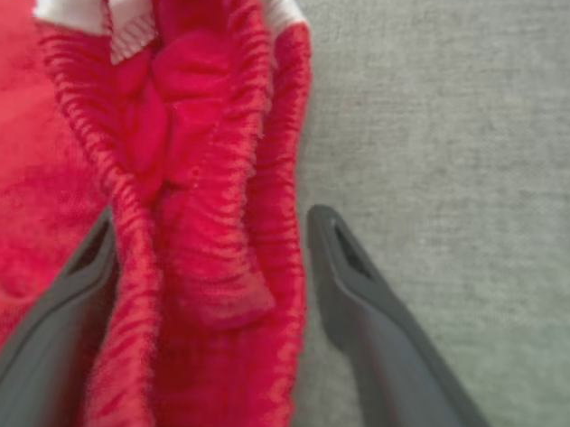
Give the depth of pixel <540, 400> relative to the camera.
~76mm
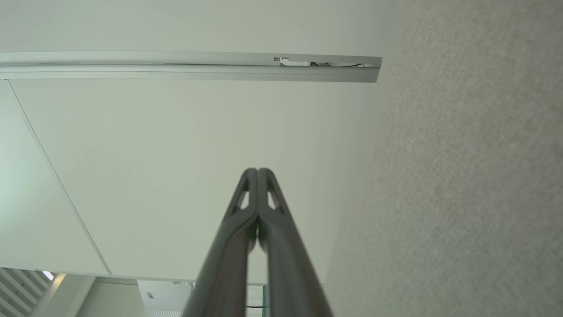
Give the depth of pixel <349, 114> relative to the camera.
~713mm
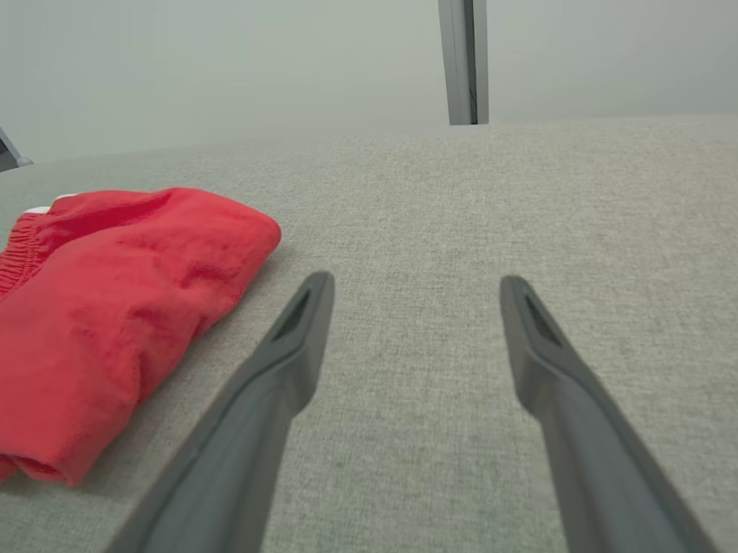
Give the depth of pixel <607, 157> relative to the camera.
~278mm
